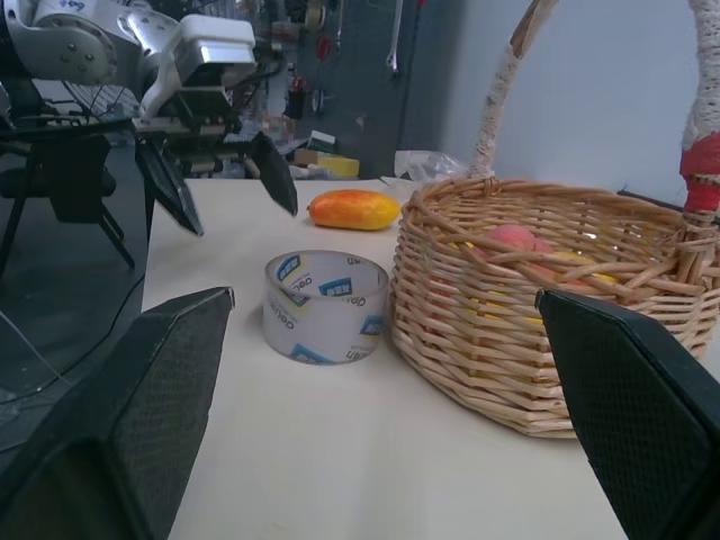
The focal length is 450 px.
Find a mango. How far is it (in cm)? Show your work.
Location: (341, 208)
Opposite edges: (352, 229), (355, 190)
Span in the image = sqrt((355 - 352)^2 + (229 - 190)^2) = 39 px
Actual span ≈ 4.9 cm
Depth = focal length * actual span / span in the image = 450 * 4.9 / 39 = 56.5 cm
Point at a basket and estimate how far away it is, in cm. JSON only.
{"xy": [468, 329], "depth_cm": 23.5}
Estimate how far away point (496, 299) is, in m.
0.220
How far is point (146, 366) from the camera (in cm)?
6.2
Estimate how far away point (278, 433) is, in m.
0.240
